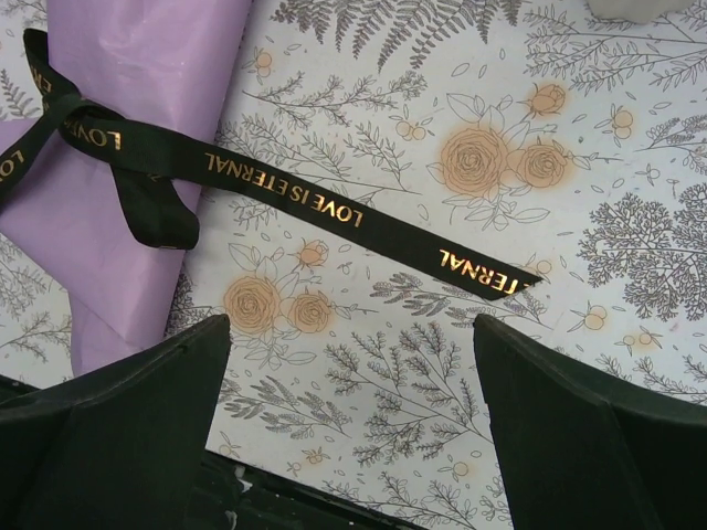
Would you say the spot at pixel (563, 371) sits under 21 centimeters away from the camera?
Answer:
Yes.
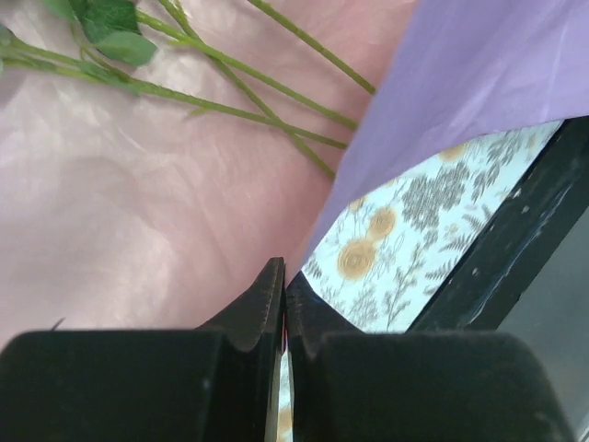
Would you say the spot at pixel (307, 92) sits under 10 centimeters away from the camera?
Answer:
No.
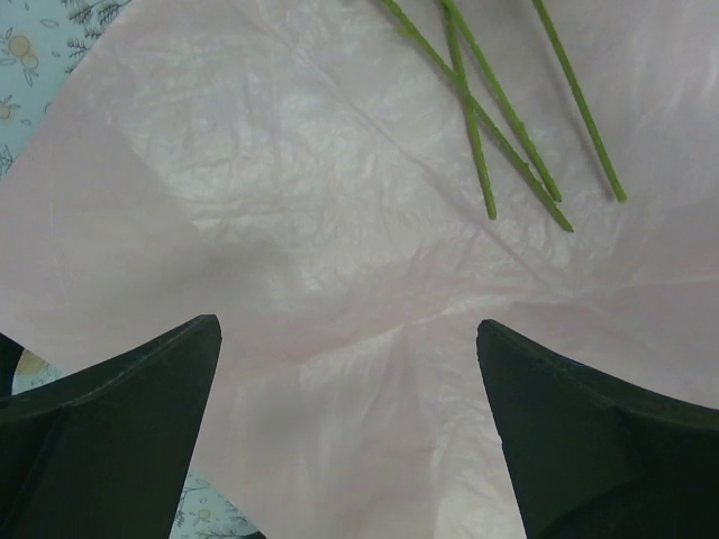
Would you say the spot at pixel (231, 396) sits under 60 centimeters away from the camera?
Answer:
Yes.
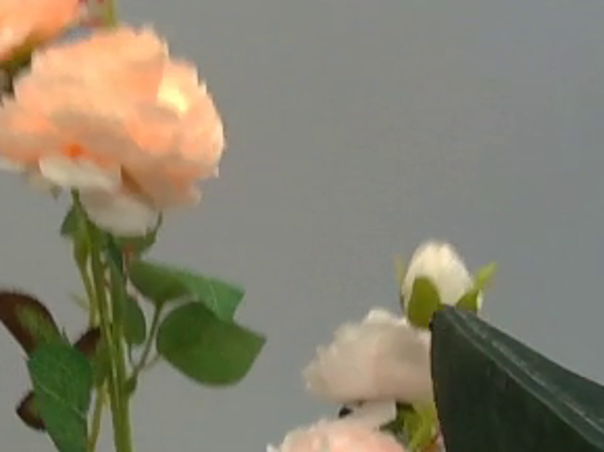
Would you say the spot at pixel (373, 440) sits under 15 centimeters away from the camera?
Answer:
No.
